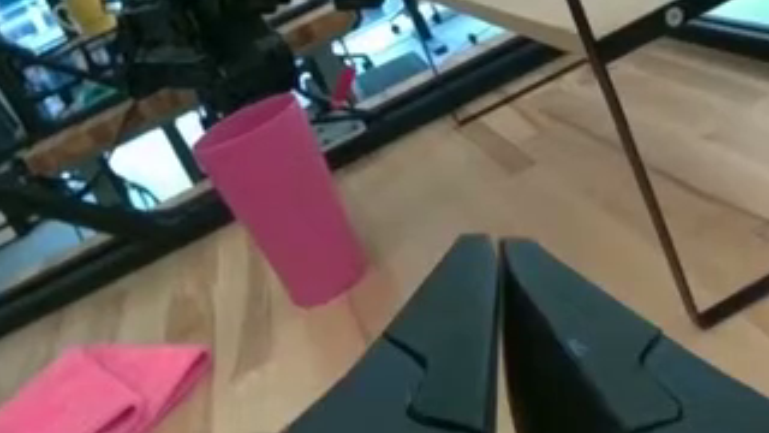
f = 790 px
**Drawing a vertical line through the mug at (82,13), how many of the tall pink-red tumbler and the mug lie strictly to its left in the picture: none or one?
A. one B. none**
B

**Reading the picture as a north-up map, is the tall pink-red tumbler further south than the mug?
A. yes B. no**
A

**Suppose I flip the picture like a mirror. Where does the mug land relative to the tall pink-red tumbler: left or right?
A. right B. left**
A

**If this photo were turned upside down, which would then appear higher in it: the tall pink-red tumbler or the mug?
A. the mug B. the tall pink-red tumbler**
B

